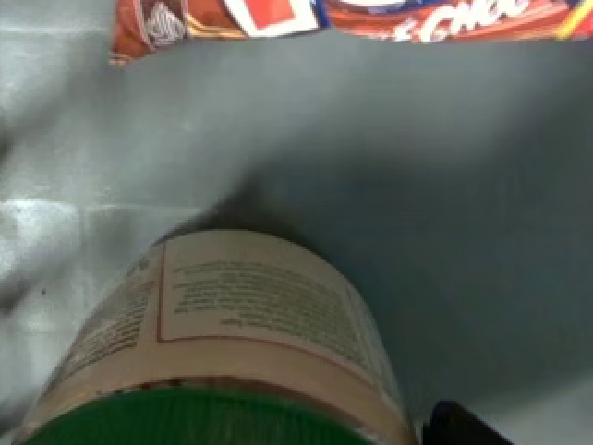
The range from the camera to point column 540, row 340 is 14 centimetres.
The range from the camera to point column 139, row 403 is 7 centimetres.
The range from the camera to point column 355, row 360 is 10 centimetres.
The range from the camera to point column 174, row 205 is 13 centimetres.
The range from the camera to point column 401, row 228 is 13 centimetres.
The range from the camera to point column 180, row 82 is 12 centimetres.
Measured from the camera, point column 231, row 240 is 12 centimetres away.
